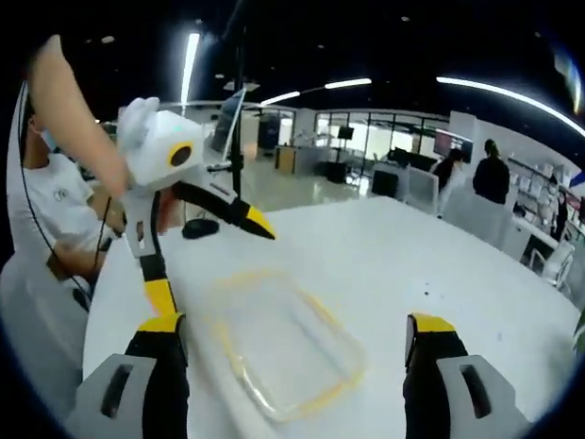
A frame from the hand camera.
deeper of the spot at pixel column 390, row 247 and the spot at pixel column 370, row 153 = The spot at pixel column 370, row 153
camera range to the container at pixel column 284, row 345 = 9 in
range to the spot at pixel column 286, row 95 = 181 in
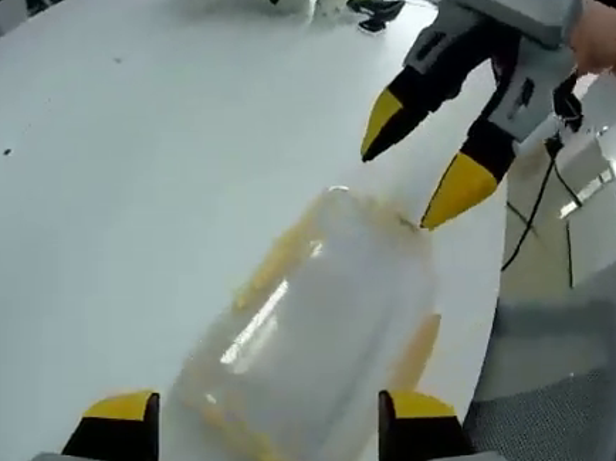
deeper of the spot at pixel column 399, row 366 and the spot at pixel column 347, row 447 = The spot at pixel column 399, row 366
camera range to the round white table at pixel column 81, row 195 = 9 in
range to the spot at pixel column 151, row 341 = 7 in
